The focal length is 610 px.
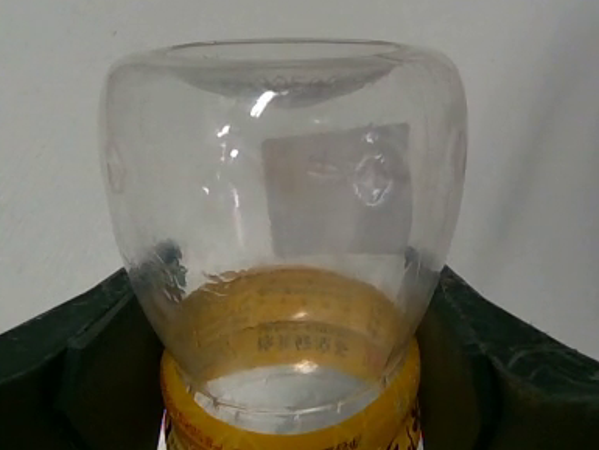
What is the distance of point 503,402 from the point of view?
7.0cm

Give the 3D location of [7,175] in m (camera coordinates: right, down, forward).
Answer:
(-0.185, -0.032, 0.389)

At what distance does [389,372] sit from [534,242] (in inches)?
11.80

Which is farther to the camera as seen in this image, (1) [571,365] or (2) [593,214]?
(2) [593,214]

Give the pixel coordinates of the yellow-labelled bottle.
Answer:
(287, 220)

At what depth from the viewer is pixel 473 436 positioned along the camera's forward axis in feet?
0.278

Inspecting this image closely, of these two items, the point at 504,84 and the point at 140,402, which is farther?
the point at 504,84

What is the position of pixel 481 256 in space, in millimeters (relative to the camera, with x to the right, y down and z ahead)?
(113, 19, 376)

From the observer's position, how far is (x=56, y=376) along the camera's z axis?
81 millimetres

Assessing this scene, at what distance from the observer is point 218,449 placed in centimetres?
10.8

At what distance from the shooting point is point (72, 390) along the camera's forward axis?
0.085m

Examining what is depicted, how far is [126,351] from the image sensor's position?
10.7 centimetres

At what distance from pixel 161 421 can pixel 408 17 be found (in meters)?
0.368

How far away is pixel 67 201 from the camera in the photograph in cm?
38.4

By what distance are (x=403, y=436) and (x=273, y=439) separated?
0.084 ft

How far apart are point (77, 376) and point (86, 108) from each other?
34.9 cm

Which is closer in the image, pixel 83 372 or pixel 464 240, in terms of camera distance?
pixel 83 372

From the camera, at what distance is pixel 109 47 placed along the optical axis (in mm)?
417
